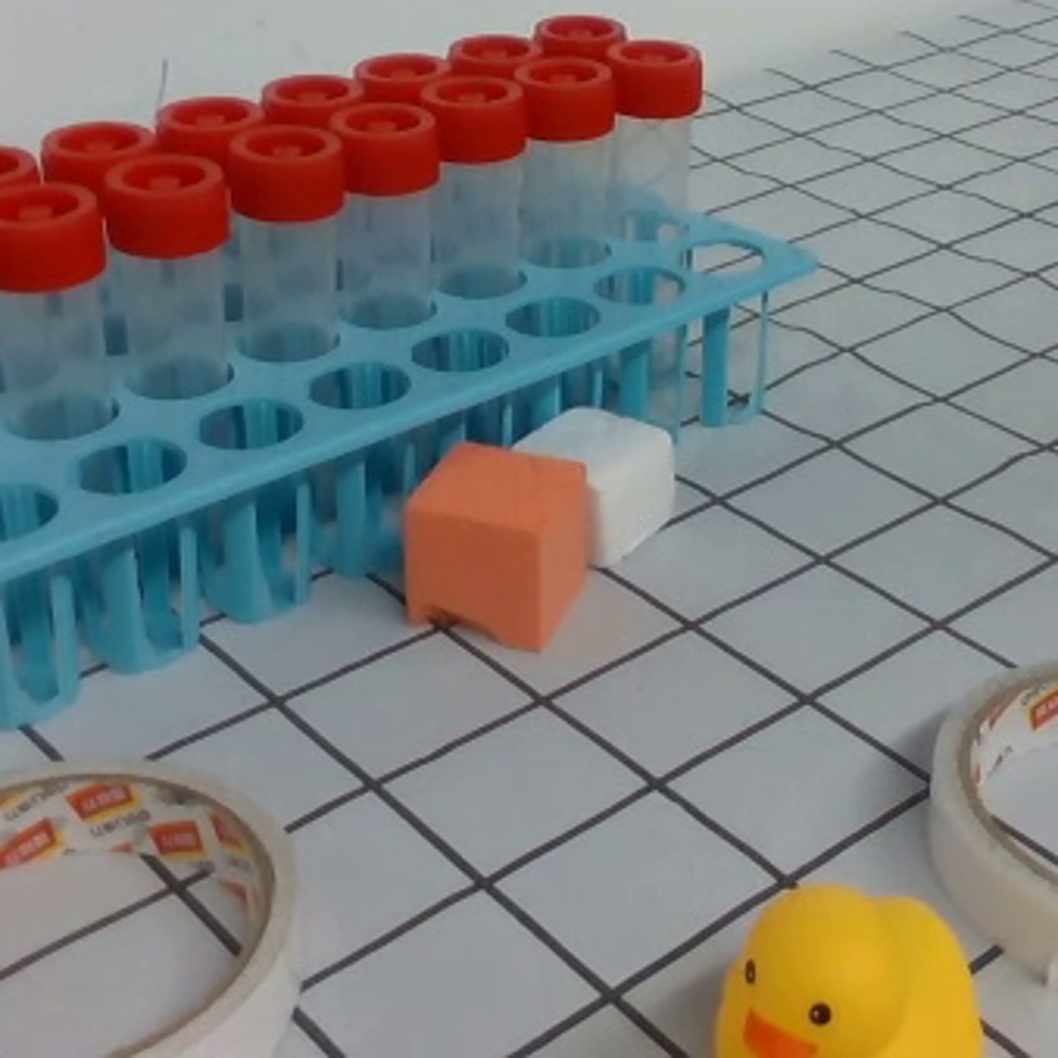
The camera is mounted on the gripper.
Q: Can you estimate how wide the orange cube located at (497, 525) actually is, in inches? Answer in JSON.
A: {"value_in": 1.9}
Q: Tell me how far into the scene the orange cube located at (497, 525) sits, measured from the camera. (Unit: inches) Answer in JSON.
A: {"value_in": 18.4}
